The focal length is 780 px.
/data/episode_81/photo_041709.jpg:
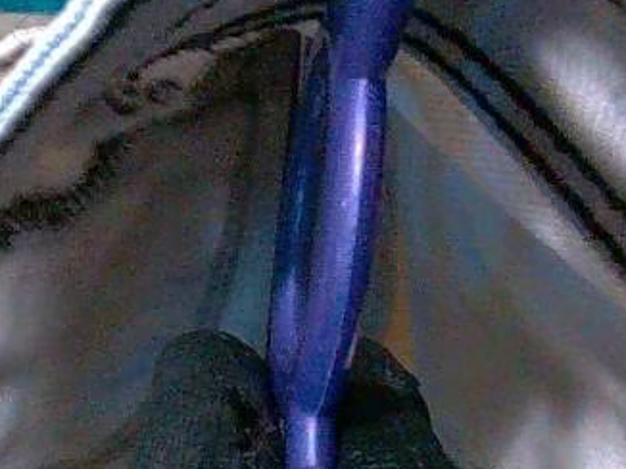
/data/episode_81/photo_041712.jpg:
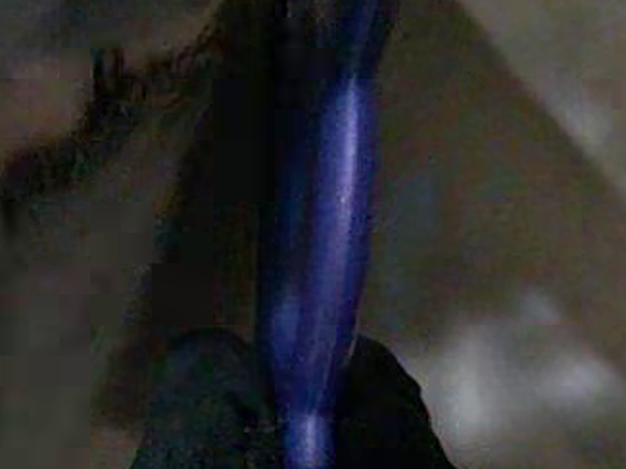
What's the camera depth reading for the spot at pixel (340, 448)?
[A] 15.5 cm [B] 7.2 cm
B
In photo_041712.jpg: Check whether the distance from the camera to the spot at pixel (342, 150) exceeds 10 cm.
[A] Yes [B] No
B
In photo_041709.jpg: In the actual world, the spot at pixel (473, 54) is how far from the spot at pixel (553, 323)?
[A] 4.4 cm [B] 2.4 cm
A
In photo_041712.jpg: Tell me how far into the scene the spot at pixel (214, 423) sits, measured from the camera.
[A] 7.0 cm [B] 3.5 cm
A
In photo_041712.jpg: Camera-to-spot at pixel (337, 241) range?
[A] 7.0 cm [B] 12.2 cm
A
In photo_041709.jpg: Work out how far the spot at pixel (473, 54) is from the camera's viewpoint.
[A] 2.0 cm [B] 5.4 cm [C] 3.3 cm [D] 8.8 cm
D
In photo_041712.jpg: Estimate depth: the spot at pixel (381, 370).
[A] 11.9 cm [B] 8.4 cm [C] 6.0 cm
B
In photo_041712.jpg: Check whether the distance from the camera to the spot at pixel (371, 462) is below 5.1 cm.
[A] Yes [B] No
B
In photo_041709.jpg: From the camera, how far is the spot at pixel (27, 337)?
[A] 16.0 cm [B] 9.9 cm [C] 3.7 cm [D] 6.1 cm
B
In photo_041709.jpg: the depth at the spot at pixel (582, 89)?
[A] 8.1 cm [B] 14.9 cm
A
